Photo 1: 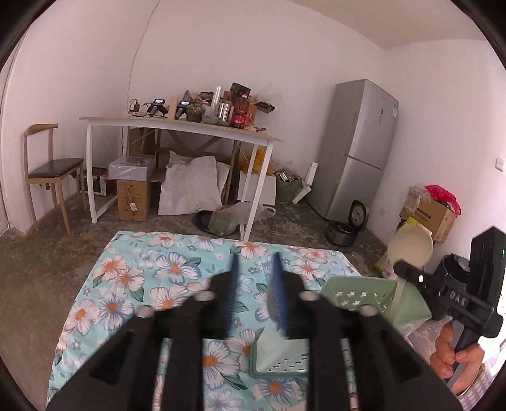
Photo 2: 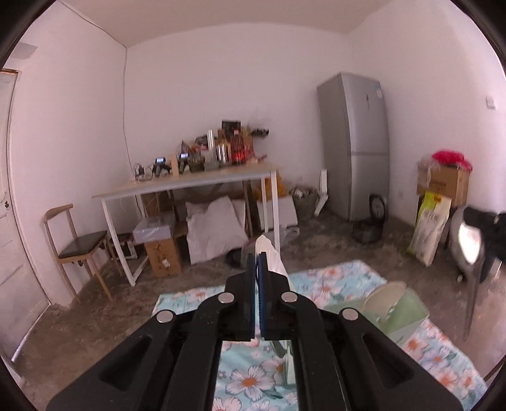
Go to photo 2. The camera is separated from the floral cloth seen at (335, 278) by 42 cm.
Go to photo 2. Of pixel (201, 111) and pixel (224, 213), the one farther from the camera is pixel (201, 111).
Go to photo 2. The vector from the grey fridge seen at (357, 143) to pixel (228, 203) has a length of 141 cm.
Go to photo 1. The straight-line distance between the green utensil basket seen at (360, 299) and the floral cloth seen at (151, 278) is 28 cm.
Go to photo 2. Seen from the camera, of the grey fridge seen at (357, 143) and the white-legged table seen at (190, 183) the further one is the grey fridge.
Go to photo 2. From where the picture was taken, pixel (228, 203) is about 161 cm away.
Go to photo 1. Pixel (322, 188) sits 210 cm from the camera.
